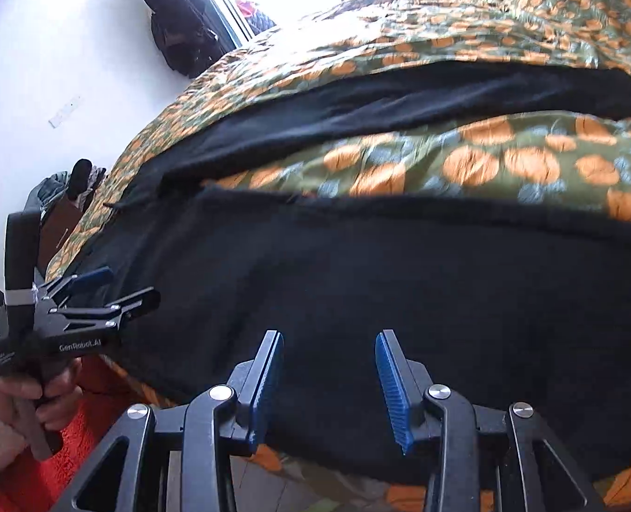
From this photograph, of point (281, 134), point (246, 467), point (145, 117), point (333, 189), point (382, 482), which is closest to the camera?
point (382, 482)

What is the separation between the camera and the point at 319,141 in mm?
285

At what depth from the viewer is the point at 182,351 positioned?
19.5cm

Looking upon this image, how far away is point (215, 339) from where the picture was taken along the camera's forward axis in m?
0.188

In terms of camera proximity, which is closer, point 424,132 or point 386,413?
point 386,413

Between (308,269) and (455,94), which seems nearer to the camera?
(308,269)

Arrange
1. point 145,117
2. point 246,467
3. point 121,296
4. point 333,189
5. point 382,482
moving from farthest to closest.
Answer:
1. point 145,117
2. point 246,467
3. point 121,296
4. point 333,189
5. point 382,482

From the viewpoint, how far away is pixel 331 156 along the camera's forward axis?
10.17 inches

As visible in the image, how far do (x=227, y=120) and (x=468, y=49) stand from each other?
1.489 feet

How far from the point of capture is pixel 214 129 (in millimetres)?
466

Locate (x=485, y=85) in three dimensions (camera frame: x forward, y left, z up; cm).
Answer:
(26.3, -20.7, 21.6)

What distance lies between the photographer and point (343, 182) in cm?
23.4

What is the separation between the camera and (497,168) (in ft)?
0.572

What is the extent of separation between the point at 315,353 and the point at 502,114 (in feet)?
0.924

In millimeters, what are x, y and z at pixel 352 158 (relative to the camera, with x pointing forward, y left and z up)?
(246, -32, 88)

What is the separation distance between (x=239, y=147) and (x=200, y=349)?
24.6 cm

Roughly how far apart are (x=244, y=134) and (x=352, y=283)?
30.2 cm

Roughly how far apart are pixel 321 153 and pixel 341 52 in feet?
1.423

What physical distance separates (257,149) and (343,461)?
1.013 ft

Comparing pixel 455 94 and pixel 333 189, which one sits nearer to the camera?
pixel 333 189

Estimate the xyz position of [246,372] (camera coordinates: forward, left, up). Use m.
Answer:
(0.088, 0.023, -0.039)

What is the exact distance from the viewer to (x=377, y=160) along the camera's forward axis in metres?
0.232

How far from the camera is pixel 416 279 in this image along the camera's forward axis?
0.152 meters
